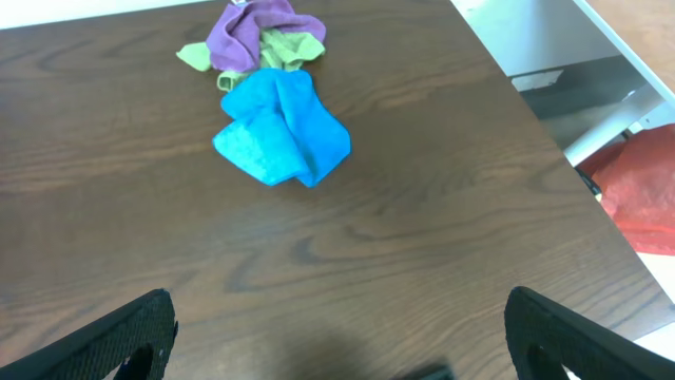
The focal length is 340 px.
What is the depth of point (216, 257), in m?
0.45
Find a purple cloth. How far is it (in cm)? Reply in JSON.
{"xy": [233, 41], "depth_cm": 50.9}
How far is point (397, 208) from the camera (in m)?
0.51
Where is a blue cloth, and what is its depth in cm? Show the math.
Pixel: (285, 138)
Edge pixels: (240, 83), (318, 182)
Size in the image = sqrt((318 - 240)^2 + (182 - 83)^2) = 126 px
Real size ≈ 19.0 cm
Distance from the camera = focal length * real size / size in the image = 340 * 19.0 / 126 = 51.3 cm
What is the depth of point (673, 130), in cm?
86.8
